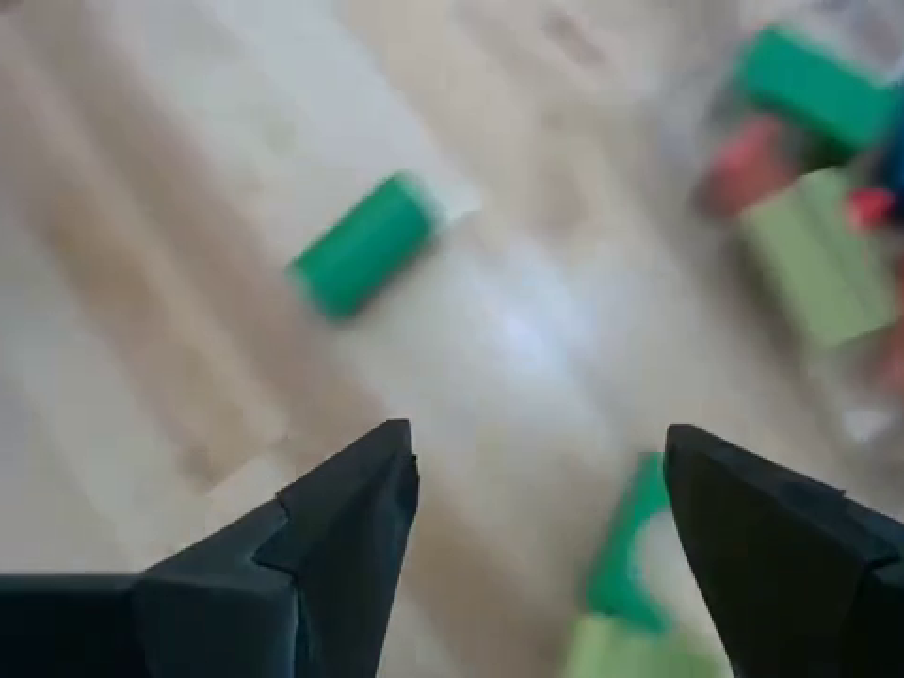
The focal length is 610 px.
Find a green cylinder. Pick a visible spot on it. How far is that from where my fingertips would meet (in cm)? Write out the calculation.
Where the fingertips would meet: pixel (549, 448), depth ≈ 10.9 cm
Green cylinder: pixel (360, 245), depth ≈ 24.6 cm
Forward = object depth - fingertip depth = 24.6 - 10.9 = 13.7 cm
Right of the fingertips ≈ -6.3 cm
Down from the fingertips ≈ -5.8 cm
Total distance = sqrt(forward^2 + right^2 + down^2) = sqrt(13.7^2 + (-6.3)^2 + (-5.8)^2) = 16.2 cm
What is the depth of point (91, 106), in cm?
29.6
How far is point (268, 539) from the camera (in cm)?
6.5
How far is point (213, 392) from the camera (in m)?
0.266
